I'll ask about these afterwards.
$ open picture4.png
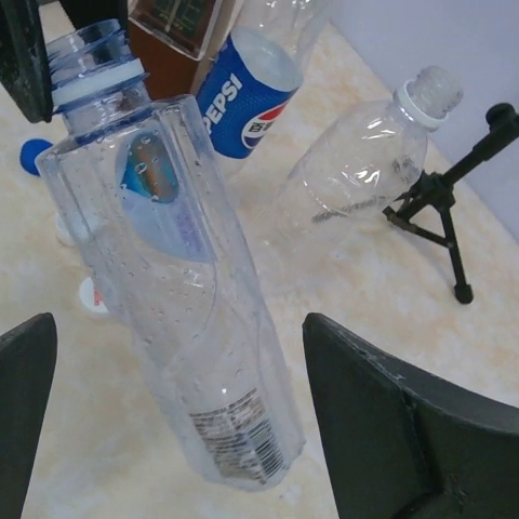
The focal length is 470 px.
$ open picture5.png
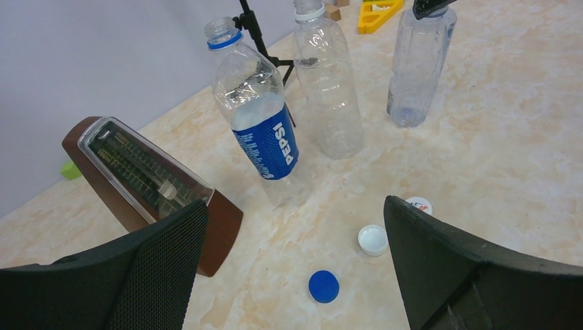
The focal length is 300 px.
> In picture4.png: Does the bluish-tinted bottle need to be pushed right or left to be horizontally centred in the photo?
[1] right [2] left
[1]
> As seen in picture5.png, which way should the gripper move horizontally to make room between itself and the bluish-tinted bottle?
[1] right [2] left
[2]
